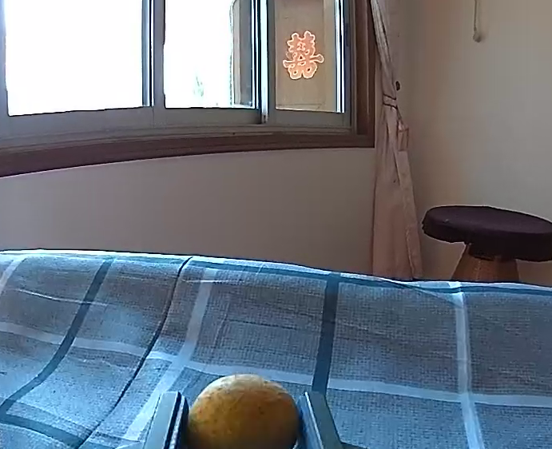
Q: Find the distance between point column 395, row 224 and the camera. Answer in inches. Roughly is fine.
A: Maybe 94 inches.
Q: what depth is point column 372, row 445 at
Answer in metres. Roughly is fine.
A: 0.27 metres.
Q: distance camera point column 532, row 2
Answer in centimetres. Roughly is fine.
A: I'd say 200 centimetres.
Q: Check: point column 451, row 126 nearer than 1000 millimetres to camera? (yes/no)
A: No
